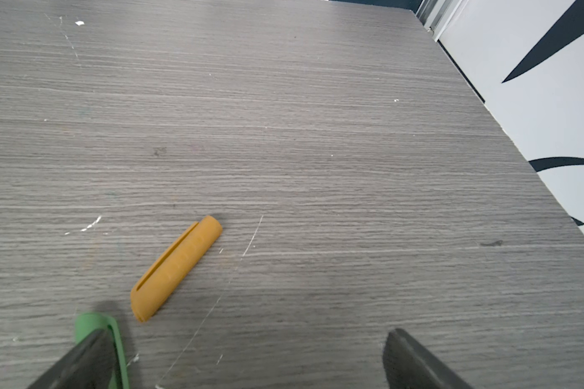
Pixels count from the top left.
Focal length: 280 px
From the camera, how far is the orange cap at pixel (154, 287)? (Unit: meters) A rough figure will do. 0.14
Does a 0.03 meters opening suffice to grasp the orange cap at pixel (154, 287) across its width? Yes
